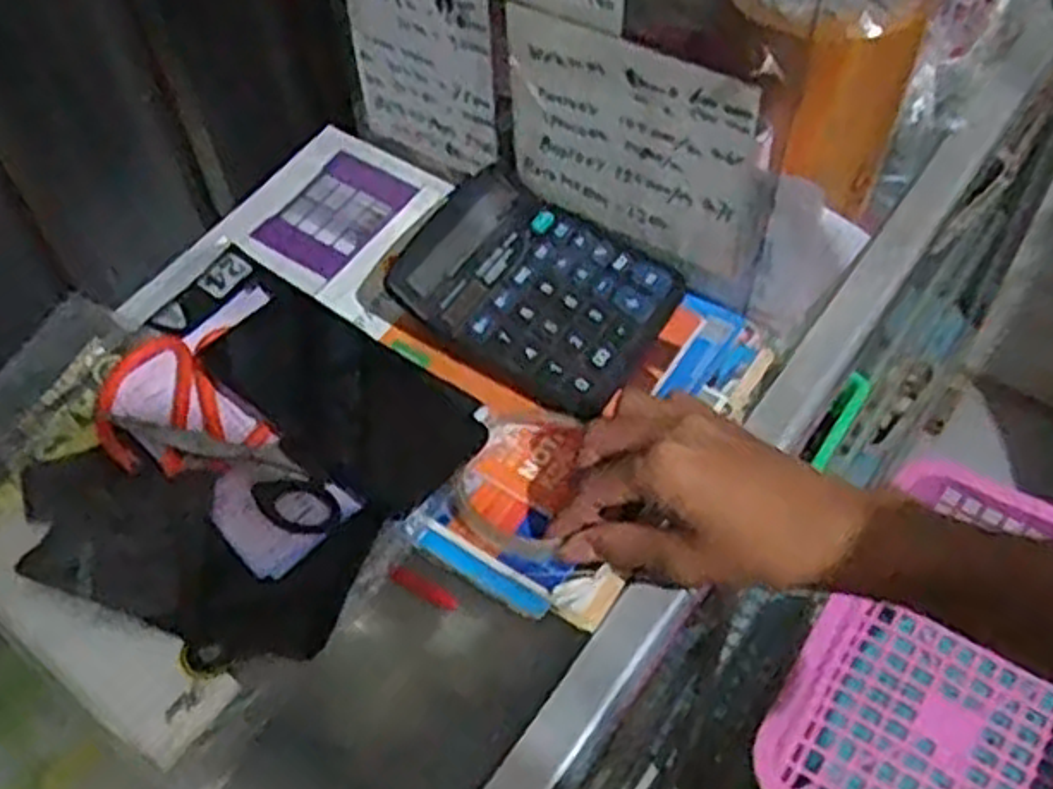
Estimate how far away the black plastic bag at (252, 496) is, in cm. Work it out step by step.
Edge pixels: (356, 326), (129, 617)
Real size ≈ 20.0 cm
Size in pixels = √((356 − 129)² + (617 − 326)²) = 369 px
Focal length ≈ 1030 px
Depth = focal length × real size / size in pixels = 1030 × 20.0 / 369 = 55.8 cm
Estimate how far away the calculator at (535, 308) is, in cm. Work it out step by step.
Edge pixels: (418, 229), (640, 364)
Real size ≈ 15.2 cm
Size in pixels = √((640 − 418)² + (364 − 229)²) = 260 px
Depth = focal length × real size / size in pixels = 1030 × 15.2 / 260 = 60.2 cm
